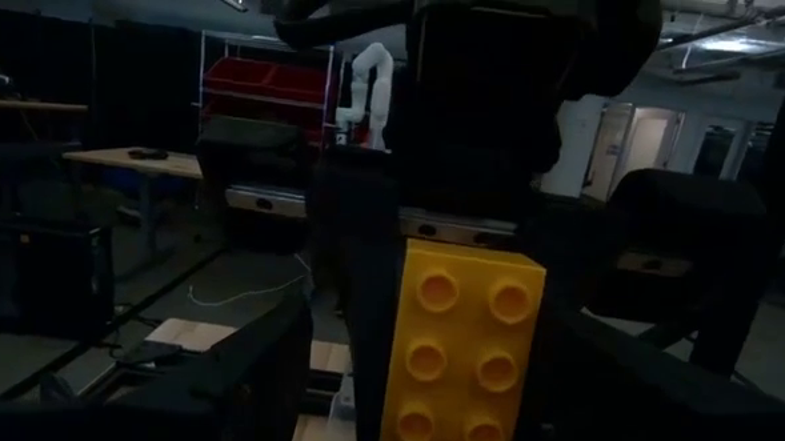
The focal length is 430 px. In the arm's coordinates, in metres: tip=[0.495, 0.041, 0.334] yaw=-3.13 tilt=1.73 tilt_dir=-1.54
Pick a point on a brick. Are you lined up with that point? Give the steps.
Brick: pixel (463, 347)
Going straight down, the gripper lands at: (425, 318)
Offset right in the image: about 0.007 m
Offset up in the image: about -0.016 m
Image right, in the arm's axes = (cos(yaw), sin(yaw)) = (cos(-3.13), sin(-3.13)) = (-1.000, -0.012)
Image up, in the arm's axes = (-sin(yaw), cos(yaw)) = (0.012, -1.000)
Move = offset right * image right + offset up * image up = 0.007 * (-1.000, -0.012) + (-0.016) * (0.012, -1.000) = (-0.007, 0.016) m
Target = tip + move = (0.495, 0.041) + (-0.007, 0.016) = (0.488, 0.057) m
Length of the move = sqrt((-0.007)^2 + 0.016^2) = 0.017 m
Lined up (within 0.02 m)? 0.017 < 0.02, so yes
